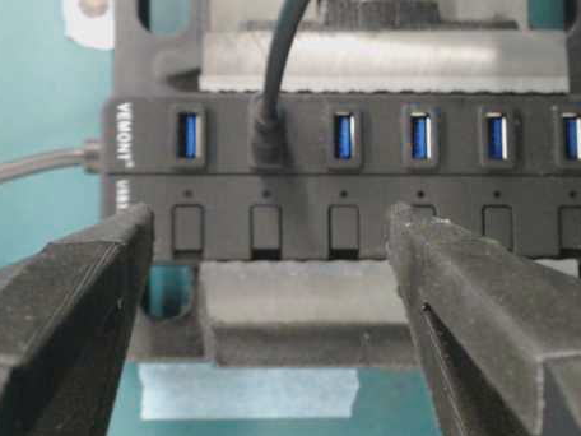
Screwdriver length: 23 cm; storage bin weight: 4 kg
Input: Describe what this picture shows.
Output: Two dark gripper fingers are in front of a black multi-port USB hub mounted on a grey and metal fixture over a teal surface, with cables connected to it.
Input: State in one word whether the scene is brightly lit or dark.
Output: Bright
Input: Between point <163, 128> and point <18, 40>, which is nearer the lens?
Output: point <163, 128>
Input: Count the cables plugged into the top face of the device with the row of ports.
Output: One cable
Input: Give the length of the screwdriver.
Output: 23 cm
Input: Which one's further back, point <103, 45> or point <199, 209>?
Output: point <103, 45>
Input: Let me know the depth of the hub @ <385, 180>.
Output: 224 mm
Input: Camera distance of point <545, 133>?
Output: 229 mm
